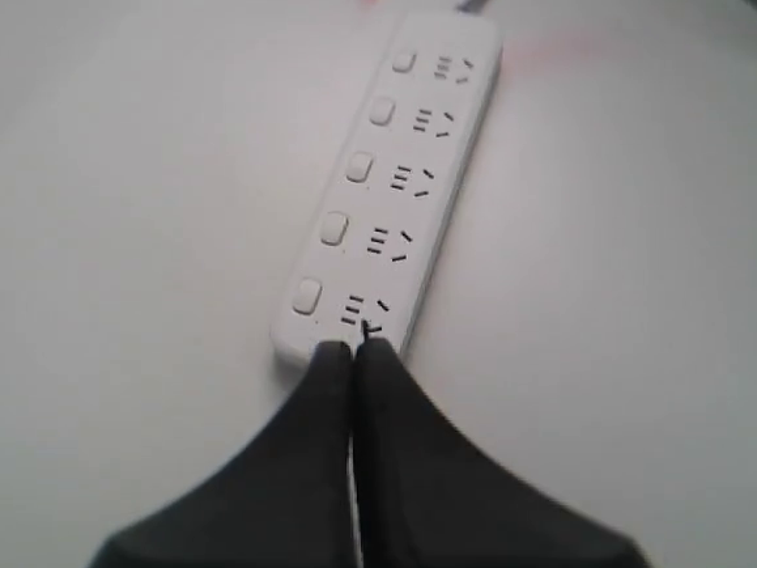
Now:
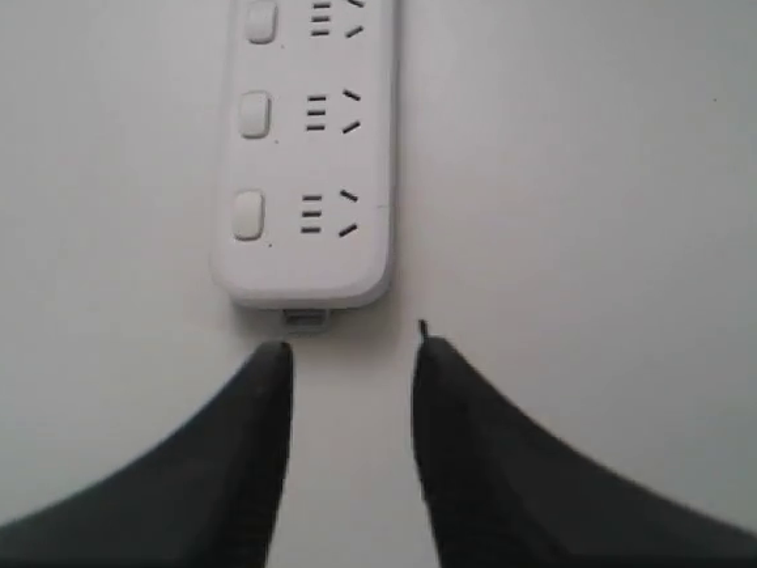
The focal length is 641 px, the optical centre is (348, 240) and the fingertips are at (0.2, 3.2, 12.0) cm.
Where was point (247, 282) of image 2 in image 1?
[293, 342]
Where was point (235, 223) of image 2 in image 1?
[296, 299]
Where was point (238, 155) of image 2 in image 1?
[313, 253]
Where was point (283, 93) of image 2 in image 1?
[359, 219]
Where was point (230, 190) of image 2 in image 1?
[300, 275]
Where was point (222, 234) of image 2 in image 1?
[284, 304]
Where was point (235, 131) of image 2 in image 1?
[317, 236]
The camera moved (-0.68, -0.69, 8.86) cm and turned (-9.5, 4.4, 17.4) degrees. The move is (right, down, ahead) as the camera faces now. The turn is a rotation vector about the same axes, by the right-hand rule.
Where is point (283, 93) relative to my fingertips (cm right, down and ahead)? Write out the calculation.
In image 1: (359, 219)
Lens distortion: small
Corrected for the turn = (359, 219) rotated by (9.5, -4.4, -17.4) degrees = (287, 118)
Parallax in y = 118 − 93 = 25 px
Pixels from centre = 118 − 240 = -122 px
Depth = (focal length × move down − pixels from centre × move ahead) ÷ parallax = (641 × (-0.69) − (-122) × 8.86) ÷ 25 = (-442.29 − (-1080.92)) ÷ 25 = 638.63 ÷ 25 = 25.5 cm
Right of the camera = (x − centre x) × depth ÷ focal length = (283 − 348) × 25.5 ÷ 641 = -2.6 cm
Down from the camera = (y − centre y) × depth ÷ focal length = (93 − 240) × 25.5 ÷ 641 = -5.8 cm
From the fingertips = (right, down, depth) − fingertips = (-2.6, -5.8, 25.5) − (0.2, 3.2, 12.0) = (-2.8, -9.0, 13.5) cm
Between the fingers? no
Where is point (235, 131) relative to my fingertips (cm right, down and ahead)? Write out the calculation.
In image 1: (317, 236)
Lens distortion: small
Corrected for the turn = (317, 236) rotated by (9.5, -4.4, -17.4) degrees = (251, 147)
Parallax in x = 251 − 235 = 16 px
Pixels from centre = 251 − 348 = -97 px
Depth = (focal length × move right − pixels from centre × move ahead) ÷ parallax = (641 × (-0.68) − (-97) × 8.86) ÷ 16 = (-435.88 − (-859.42)) ÷ 16 = 423.54 ÷ 16 = 26.5 cm
Right of the camera = (x − centre x) × depth ÷ focal length = (235 − 348) × 26.5 ÷ 641 = -4.7 cm
Down from the camera = (y − centre y) × depth ÷ focal length = (131 − 240) × 26.5 ÷ 641 = -4.5 cm
From the fingertips = (right, down, depth) − fingertips = (-4.7, -4.5, 26.5) − (0.2, 3.2, 12.0) = (-4.9, -7.7, 14.5) cm
Between the fingers? no
